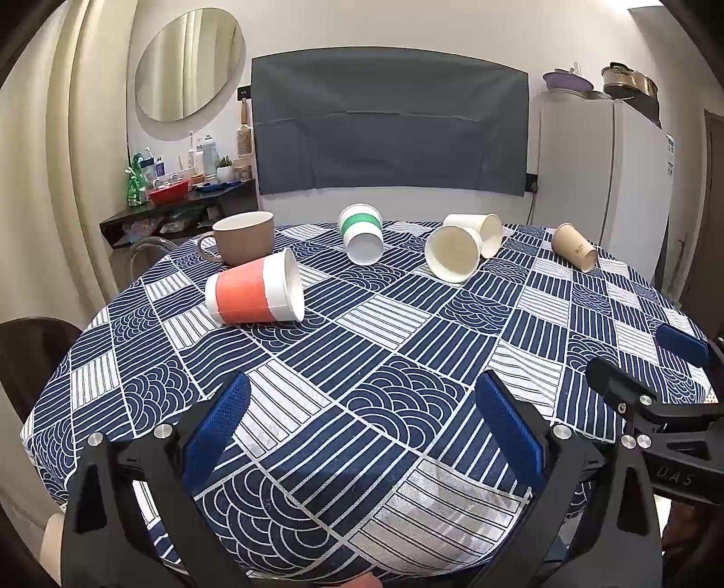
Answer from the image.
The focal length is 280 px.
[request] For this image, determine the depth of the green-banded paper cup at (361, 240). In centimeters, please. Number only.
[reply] 38.0
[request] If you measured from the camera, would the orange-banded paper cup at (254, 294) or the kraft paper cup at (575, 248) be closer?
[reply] orange-banded paper cup
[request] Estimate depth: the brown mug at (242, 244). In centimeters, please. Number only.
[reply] 37.8
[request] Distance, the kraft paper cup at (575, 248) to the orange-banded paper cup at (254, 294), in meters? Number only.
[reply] 0.516
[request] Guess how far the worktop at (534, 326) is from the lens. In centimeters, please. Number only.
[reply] 26.5
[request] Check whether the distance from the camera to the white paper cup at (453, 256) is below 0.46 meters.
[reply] yes
